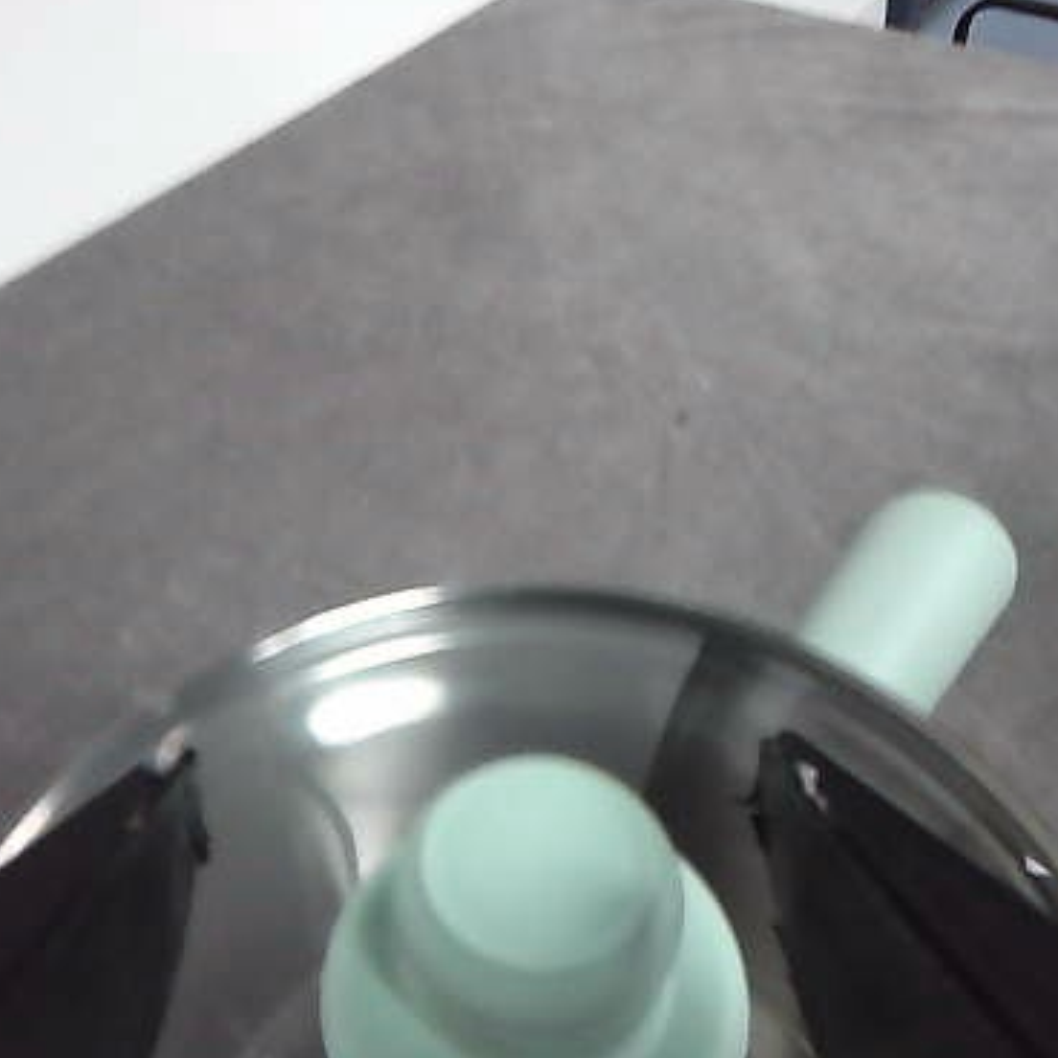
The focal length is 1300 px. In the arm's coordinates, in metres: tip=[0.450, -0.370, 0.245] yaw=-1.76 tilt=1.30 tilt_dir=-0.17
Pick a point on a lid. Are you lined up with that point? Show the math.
Lid: pixel (323, 737)
Going straight down, the gripper lands at: (508, 917)
Gap right in the image ≈ -0.033 m
Gap up in the image ≈ 0.069 m
Image right, in the arm's axes = (cos(yaw), sin(yaw)) = (cos(-1.76), sin(-1.76)) = (-0.188, -0.982)
Image up, in the arm's axes = (-sin(yaw), cos(yaw)) = (0.982, -0.188)
Move = gap right × image right + gap up × image up = -0.033 × (-0.188, -0.982) + 0.069 × (0.982, -0.188) = (0.074, 0.019) m
New position = tip + move = (0.450, -0.370) + (0.074, 0.019) = (0.524, -0.351) m
Length of the move = √(0.074² + 0.019²) = 0.076 m
Lined up (within 0.02 m)? 0.076 ≥ 0.02, so no
